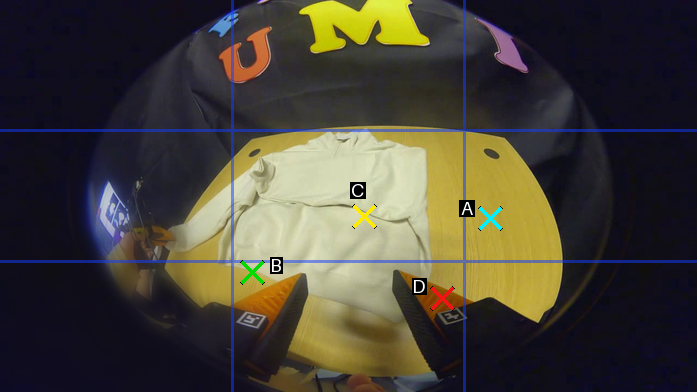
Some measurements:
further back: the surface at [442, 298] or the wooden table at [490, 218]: wooden table at [490, 218]
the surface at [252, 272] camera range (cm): 27.9
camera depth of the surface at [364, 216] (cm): 30.6
